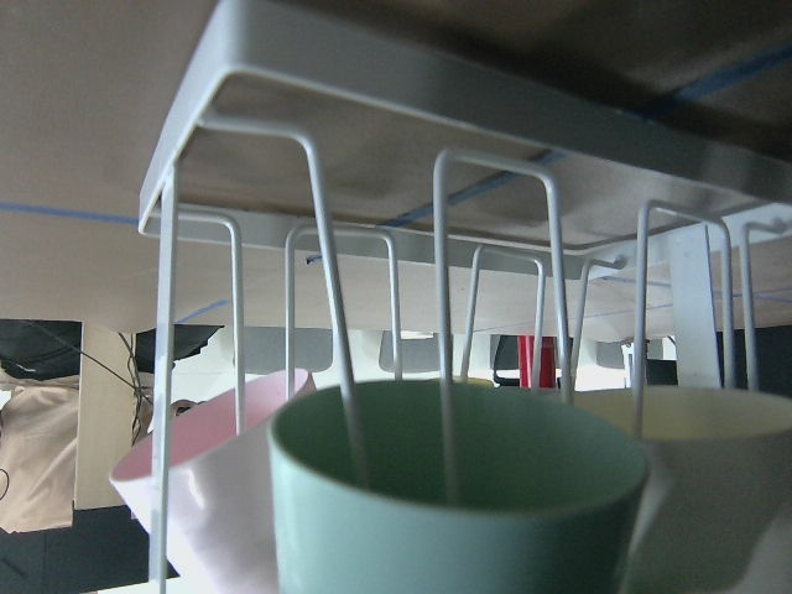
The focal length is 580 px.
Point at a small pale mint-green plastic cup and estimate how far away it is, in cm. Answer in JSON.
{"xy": [551, 477], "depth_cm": 13.8}
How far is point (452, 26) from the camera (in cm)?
11.5
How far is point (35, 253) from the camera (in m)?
0.294
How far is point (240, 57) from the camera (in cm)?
10.1
